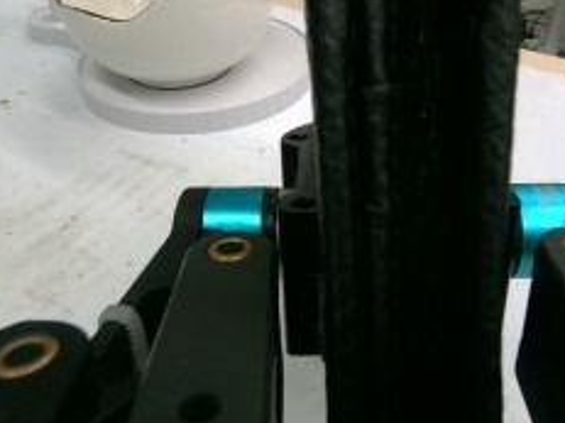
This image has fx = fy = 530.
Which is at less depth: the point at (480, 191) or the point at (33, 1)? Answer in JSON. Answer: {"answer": "point at (480, 191)"}
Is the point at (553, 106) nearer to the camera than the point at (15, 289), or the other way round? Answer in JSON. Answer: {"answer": "point at (15, 289)"}
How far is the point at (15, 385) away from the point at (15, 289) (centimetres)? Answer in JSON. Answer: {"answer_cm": 21.2}
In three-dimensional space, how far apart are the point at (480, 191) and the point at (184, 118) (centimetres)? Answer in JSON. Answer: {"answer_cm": 28.9}
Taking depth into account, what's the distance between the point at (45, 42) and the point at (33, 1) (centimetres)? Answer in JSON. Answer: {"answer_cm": 10.8}
